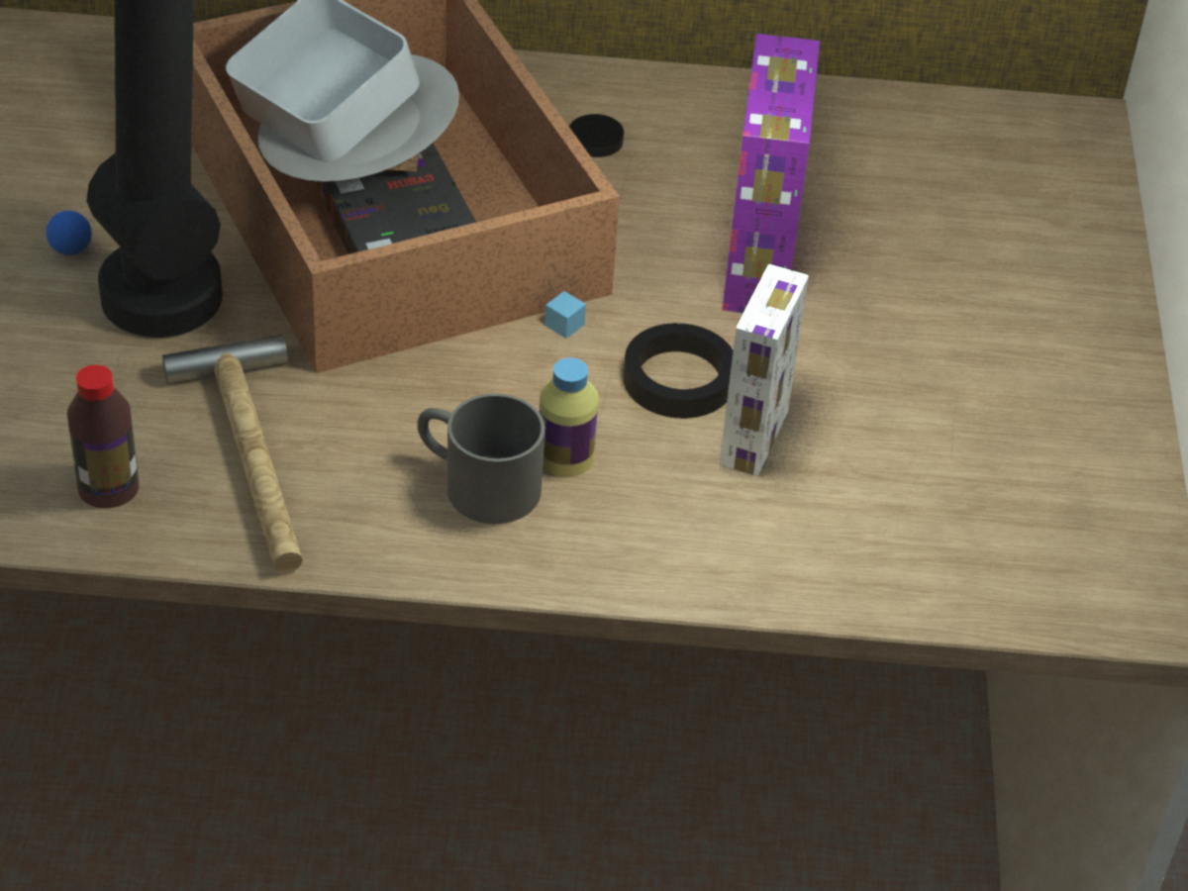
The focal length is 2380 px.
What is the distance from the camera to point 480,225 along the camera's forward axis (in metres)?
2.16

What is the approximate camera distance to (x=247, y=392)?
2.13 meters

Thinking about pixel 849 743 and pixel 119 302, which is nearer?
pixel 119 302

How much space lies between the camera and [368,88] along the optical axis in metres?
2.27

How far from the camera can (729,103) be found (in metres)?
2.51

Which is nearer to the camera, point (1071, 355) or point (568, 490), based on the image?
point (568, 490)

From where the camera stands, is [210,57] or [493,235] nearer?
[493,235]

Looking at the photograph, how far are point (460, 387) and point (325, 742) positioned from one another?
0.96 meters

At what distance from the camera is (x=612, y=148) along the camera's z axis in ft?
7.98

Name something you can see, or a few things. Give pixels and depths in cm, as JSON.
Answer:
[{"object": "box", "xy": [771, 163], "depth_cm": 214.6}]

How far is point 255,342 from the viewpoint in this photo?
2.17 m

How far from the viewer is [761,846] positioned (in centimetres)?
293.7

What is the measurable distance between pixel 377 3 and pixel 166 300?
0.43 m

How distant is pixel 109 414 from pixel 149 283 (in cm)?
23.6

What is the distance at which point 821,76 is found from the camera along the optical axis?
2554 mm

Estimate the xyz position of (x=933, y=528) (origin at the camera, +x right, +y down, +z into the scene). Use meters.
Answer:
(0.297, 0.072, 2.085)

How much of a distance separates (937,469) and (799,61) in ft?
1.32

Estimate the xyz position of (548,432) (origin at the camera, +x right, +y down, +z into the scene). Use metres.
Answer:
(-0.039, -0.012, 2.076)
